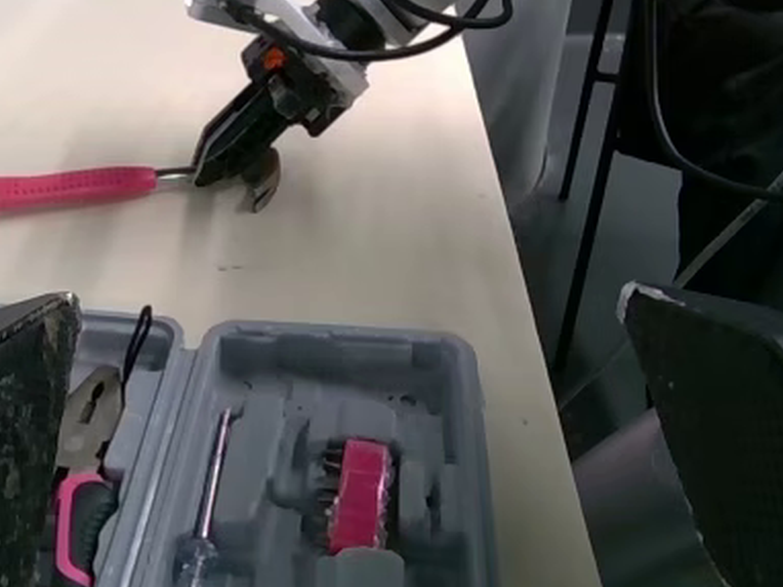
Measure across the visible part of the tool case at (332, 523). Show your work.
Real size ≈ 13.1 cm
Edge pixels: (107, 523), (492, 523)
Size in pixels = 492 − 107 = 385 px
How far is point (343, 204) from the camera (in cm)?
45.3
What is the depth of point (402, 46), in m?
0.439
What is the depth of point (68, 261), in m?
0.421
